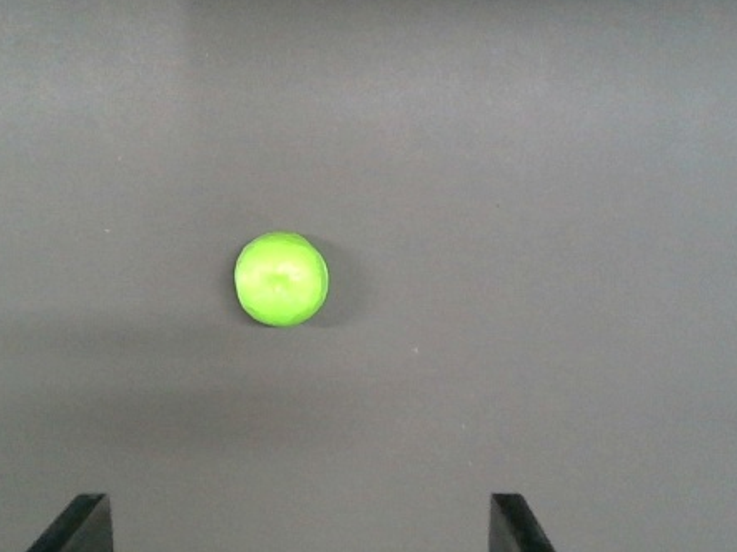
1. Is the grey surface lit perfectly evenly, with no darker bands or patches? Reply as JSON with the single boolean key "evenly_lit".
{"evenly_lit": false}
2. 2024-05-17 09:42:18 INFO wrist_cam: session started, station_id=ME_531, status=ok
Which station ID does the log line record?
The log line records the station ID ME_531.
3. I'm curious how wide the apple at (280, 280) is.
7.6 cm
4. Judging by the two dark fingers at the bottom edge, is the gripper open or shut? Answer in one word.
Open
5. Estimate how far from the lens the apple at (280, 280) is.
Roughly 50.4 cm.
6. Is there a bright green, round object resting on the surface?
Yes, there is.
